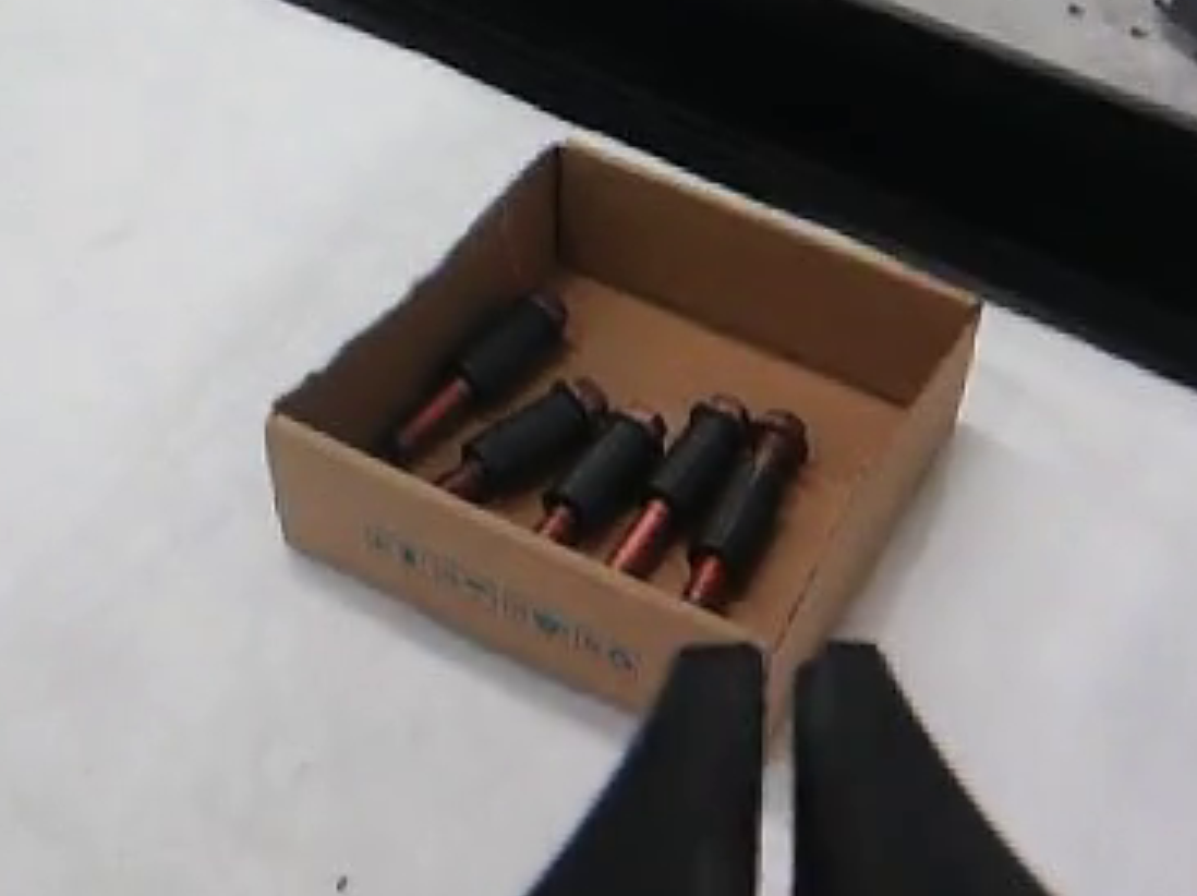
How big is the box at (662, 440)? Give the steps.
True size ≈ 15.7 cm
Opposite edges: (385, 314), (884, 542)
Apparent size = sqrt((884 - 385)^2 + (542 - 314)^2) = 549 px
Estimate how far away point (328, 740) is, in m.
0.402
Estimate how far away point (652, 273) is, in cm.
51.8
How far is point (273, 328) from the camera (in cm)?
50.1
